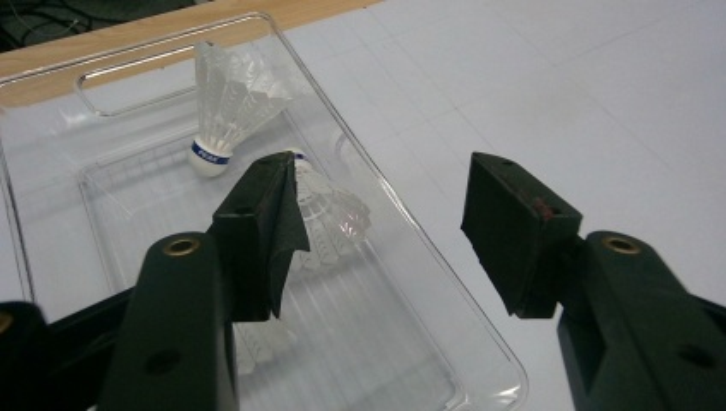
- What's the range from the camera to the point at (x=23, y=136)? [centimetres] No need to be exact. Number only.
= 27
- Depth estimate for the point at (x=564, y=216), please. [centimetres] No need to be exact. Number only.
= 8
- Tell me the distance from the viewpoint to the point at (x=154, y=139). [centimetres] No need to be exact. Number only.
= 27
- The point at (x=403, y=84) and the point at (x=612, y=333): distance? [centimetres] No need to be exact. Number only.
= 29
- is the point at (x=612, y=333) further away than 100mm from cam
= Nope
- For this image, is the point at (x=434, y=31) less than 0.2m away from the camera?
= Nope
